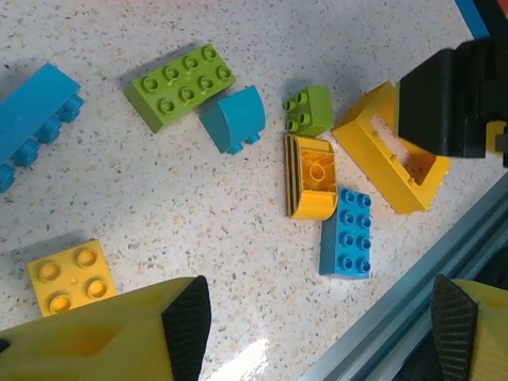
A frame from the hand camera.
If the robot picked up the small blue plastic brick at 28,118, it would carry it to the blue lego at 236,121 by moving it to the right in the frame.
If the robot picked up the small green brick at 172,90, it would carry it to the small blue plastic brick at 28,118 by moving it to the left in the frame.
